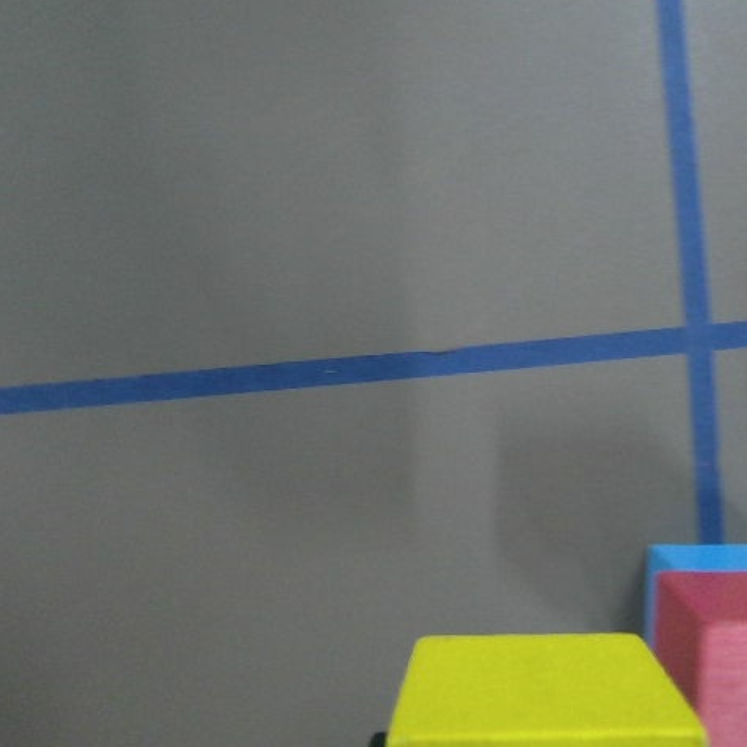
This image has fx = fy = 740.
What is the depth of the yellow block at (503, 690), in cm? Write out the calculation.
True size: about 5.1 cm
Edge pixels: (402, 690), (677, 690)
Size in the image = 677 - 402 = 275 px
Distance = focal length * true size / size in the image = 740 * 5.1 / 275 = 13.7 cm
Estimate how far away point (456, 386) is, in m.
0.275
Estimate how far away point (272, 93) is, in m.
0.275
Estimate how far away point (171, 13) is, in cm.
27.5
